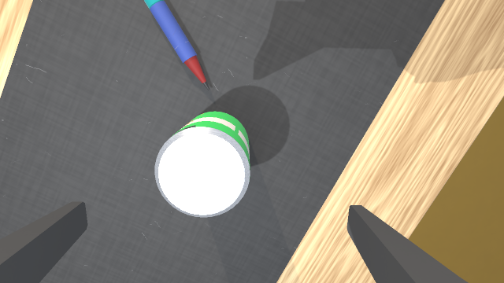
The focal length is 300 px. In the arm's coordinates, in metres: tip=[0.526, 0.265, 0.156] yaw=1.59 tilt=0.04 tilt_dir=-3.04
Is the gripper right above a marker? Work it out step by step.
Marker: pixel (176, 37)
Going straight down, the gripper lands at: (231, 153)
Gap right in the picture ≈ -0.059 m
Gap up in the picture ≈ 0.093 m
Picture right, in the arm's axes = (cos(yaw), sin(yaw)) = (cos(1.59), sin(1.59)) = (-0.019, 1.000)
Picture up, in the arm's axes = (-sin(yaw), cos(yaw)) = (-1.000, -0.019)
Move = gap right · picture right + gap up · picture up = -0.059 · (-0.019, 1.000) + 0.093 · (-1.000, -0.019) = (-0.092, -0.061) m
New position = tip + move = (0.526, 0.265) + (-0.092, -0.061) = (0.434, 0.204) m
Length of the move = √((-0.092)² + (-0.061)²) = 0.110 m
Lined up (within 0.02 m)? 0.110 ≥ 0.02, so no
